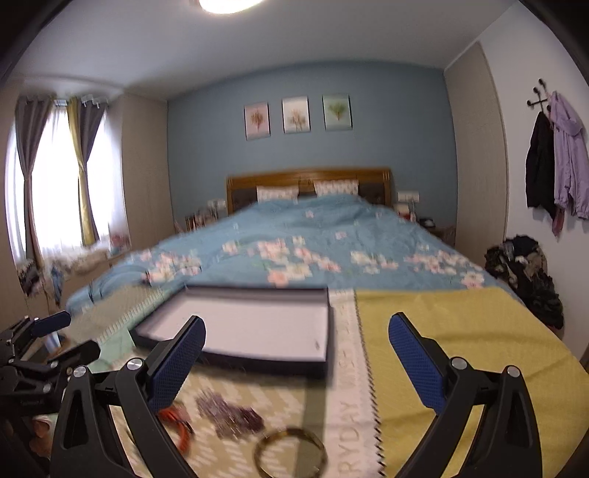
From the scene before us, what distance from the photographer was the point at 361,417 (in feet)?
0.566

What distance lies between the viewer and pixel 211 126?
2.337 metres

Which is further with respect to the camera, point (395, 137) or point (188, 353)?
point (395, 137)

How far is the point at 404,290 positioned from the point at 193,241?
1221 millimetres

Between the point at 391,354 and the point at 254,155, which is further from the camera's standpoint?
the point at 254,155

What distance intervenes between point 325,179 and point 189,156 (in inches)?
70.18

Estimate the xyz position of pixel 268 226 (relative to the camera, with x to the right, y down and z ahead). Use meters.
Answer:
(-0.160, -0.162, 1.301)

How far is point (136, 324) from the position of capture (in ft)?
0.944

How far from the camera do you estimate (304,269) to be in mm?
728

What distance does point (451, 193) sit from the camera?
2074mm

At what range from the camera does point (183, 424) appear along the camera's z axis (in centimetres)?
16.2

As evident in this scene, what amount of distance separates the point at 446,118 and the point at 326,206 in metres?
1.844

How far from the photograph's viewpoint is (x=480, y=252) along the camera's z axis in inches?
65.43

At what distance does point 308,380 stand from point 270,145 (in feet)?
8.197

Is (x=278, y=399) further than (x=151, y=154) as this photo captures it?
No

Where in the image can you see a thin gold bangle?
(291, 454)

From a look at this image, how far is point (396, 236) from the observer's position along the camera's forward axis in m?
1.135

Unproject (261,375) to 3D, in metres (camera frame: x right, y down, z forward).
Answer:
(-0.041, 0.146, 0.243)
